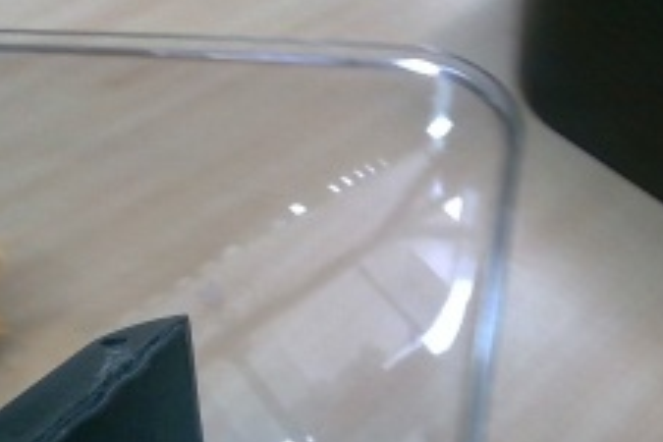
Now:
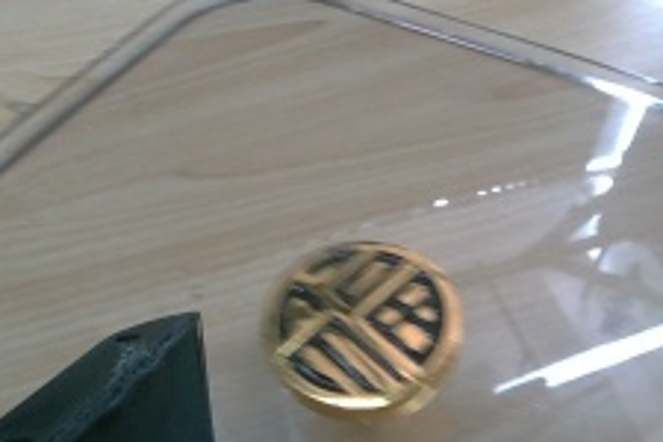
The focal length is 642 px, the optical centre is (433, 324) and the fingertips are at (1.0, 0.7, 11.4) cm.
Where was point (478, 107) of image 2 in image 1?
[96, 98]
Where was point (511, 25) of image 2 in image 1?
[129, 23]
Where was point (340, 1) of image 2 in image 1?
out of view
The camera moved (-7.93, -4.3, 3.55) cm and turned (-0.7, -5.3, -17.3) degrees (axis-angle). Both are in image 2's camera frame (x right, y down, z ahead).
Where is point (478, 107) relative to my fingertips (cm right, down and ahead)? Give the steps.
Match in image 1: (96, 98)
Lens distortion: small
Without the rotation = (96, 98) rotated by (0.7, 5.3, 17.3) degrees = (245, 19)
Parallax in x = 245 - 478 = -233 px
Pixels from centre = 245 - 433 = -188 px
Depth = (focal length * move right - pixels from centre * move ahead) / parallax = (642 * (-7.93) - (-188) * 3.55) / (-233) = (-5091.06 - (-667.4)) / (-233) = -4423.66 / (-233) = 19.0 cm
Right of the camera = (x - centre x) * depth / focal length = (478 - 433) * 19.0 / 642 = 1.3 cm
Down from the camera = (y - centre y) * depth / focal length = (107 - 324) * 19.0 / 642 = -6.4 cm
From the fingertips = (right, down, depth) - fingertips = (1.3, -6.4, 19.0) - (1.0, 0.7, 11.4) = (0.3, -7.1, 7.6) cm
Between the fingers? no
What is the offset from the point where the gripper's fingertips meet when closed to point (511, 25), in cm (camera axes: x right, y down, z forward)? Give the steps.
Match in image 1: (129, 23)
Lens distortion: small
Without the rotation = (129, 23) rotated by (0.7, 5.3, 17.3) degrees = (296, -43)
Parallax in x = 296 - 511 = -215 px
Pixels from centre = 296 - 433 = -137 px
Depth = (focal length * move right - pixels from centre * move ahead) / parallax = (642 * (-7.93) - (-137) * 3.55) / (-215) = (-5091.06 - (-486.35)) / (-215) = -4604.71 / (-215) = 21.4 cm
Right of the camera = (x - centre x) * depth / focal length = (511 - 433) * 21.4 / 642 = 2.6 cm
Down from the camera = (y - centre y) * depth / focal length = (25 - 324) * 21.4 / 642 = -10.0 cm
From the fingertips = (right, down, depth) - fingertips = (2.6, -10.0, 21.4) - (1.0, 0.7, 11.4) = (1.6, -10.7, 10.0) cm
Between the fingers? no
